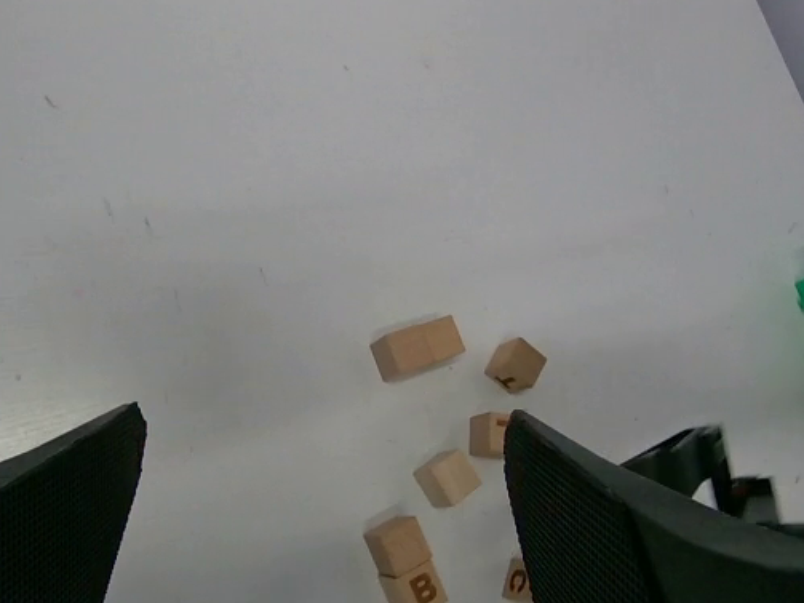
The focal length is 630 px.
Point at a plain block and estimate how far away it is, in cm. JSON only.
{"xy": [398, 546], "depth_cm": 41.1}
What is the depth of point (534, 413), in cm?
50.9
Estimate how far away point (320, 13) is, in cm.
54.0
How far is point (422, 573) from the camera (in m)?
0.412
